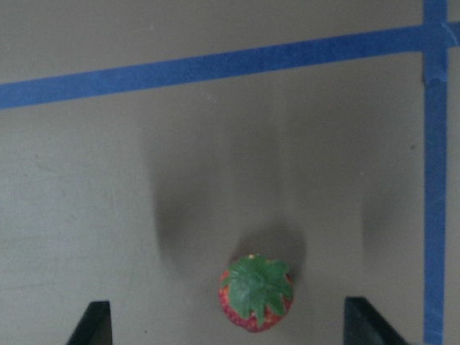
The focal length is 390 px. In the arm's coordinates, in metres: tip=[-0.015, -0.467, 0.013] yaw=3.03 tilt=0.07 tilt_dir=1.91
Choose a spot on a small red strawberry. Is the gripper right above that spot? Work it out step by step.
Small red strawberry: at (256, 292)
Where the gripper would land: (224, 305)
Error right in the image ~ 0.012 m
Error up in the image ~ 0.008 m
Image right, in the arm's axes = (cos(yaw), sin(yaw)) = (cos(3.03), sin(3.03)) = (-0.994, 0.111)
Image up, in the arm's axes = (-sin(yaw), cos(yaw)) = (-0.111, -0.994)
Move = error right * image right + error up * image up = 0.012 * (-0.994, 0.111) + 0.008 * (-0.111, -0.994) = (-0.013, -0.007) m
Goal = tip + move = (-0.015, -0.467) + (-0.013, -0.007) = (-0.028, -0.474) m
Distance to move = sqrt((-0.013)**2 + (-0.007)**2) = 0.015 m
Lined up (within 0.02 m)? 0.015 < 0.02, so yes
